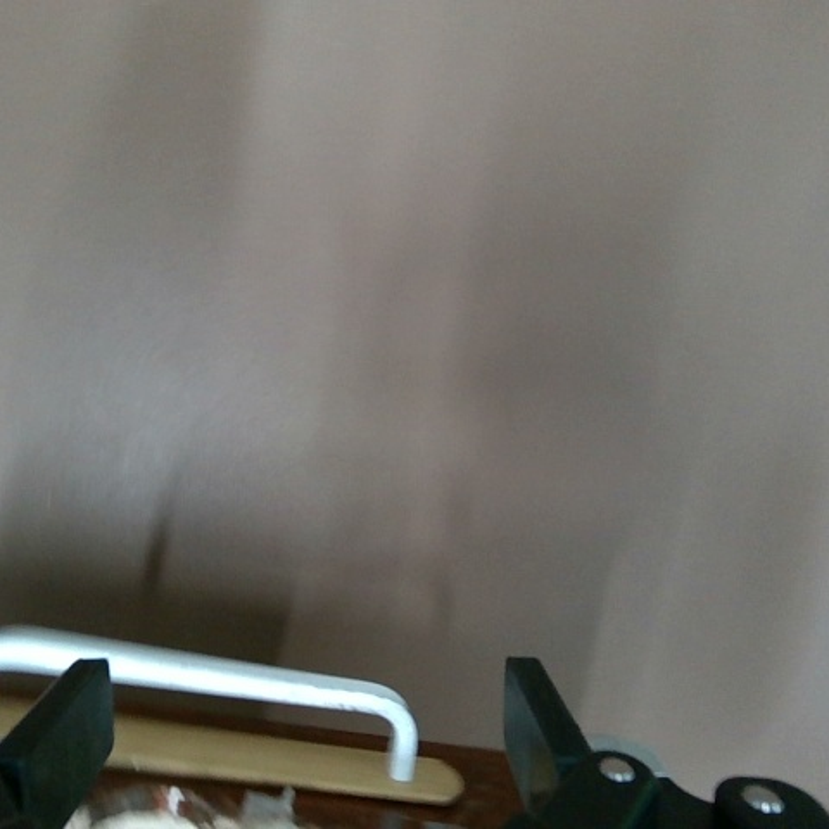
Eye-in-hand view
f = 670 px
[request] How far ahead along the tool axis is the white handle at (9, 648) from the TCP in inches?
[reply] 3.9
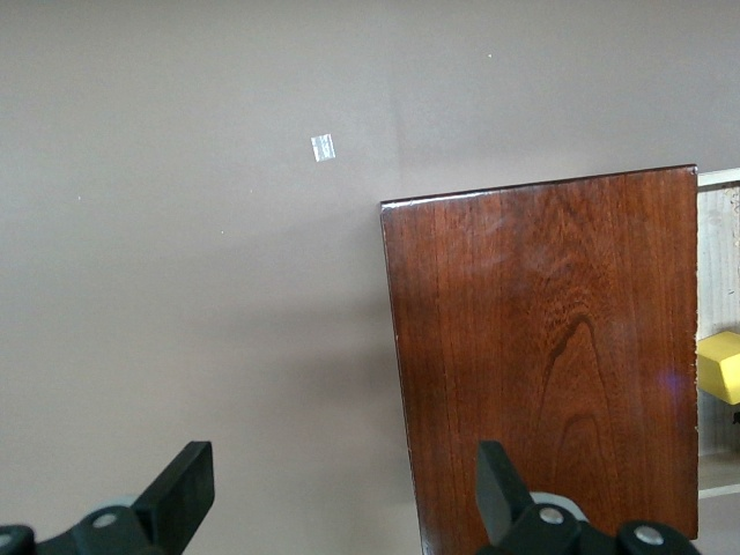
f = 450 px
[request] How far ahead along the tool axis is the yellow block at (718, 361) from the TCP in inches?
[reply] 10.4
